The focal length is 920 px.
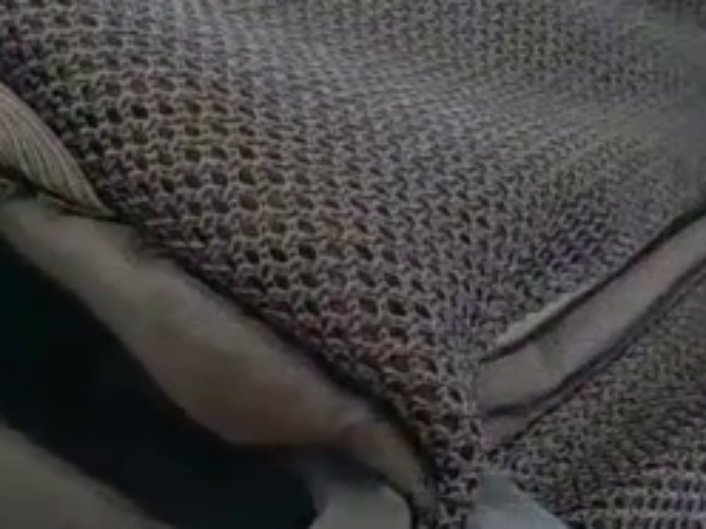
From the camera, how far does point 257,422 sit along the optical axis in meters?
0.096

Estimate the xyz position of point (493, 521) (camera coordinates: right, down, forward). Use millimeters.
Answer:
(13, 25, 86)

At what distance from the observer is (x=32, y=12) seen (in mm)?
102

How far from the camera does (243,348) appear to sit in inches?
3.73

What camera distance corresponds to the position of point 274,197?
0.098 m

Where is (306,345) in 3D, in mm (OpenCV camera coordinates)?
(-5, 9, 96)

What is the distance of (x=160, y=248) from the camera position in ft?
0.323

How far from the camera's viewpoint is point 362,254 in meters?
0.098

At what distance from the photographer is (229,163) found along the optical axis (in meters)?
0.099

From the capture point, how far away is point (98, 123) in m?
0.099

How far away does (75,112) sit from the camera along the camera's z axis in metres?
0.099

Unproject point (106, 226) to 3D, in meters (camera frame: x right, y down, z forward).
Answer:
(-0.026, -0.004, 0.099)
